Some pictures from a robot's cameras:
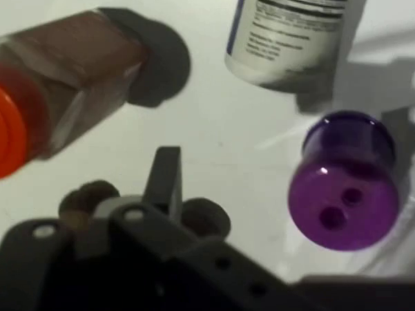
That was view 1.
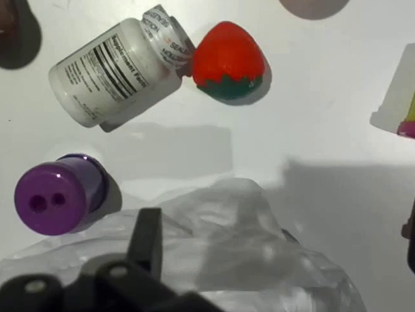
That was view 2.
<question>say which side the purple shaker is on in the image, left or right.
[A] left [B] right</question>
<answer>[A]</answer>
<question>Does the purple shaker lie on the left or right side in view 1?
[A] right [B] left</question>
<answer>[A]</answer>
